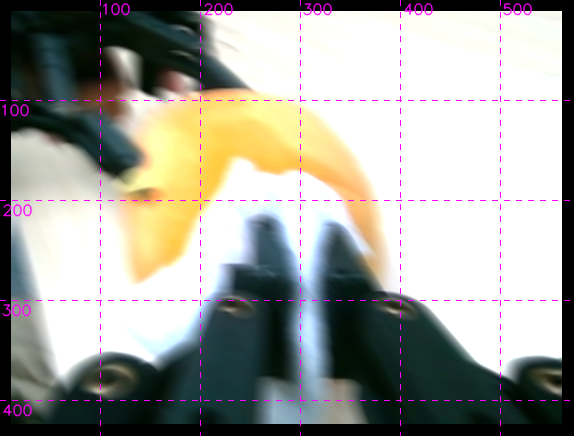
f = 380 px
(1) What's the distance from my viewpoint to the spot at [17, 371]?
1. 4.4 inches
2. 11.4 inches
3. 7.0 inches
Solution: 2.
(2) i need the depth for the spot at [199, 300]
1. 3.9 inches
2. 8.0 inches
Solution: 1.
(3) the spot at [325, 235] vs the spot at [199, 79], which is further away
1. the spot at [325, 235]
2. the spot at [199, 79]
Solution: 2.
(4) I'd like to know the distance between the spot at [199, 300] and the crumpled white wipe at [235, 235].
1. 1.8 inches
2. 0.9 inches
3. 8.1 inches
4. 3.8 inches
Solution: 2.
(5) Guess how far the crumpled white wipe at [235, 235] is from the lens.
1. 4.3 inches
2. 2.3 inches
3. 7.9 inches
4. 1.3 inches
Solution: 1.
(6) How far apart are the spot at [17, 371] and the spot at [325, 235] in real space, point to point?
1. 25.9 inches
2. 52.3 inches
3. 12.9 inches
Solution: 3.
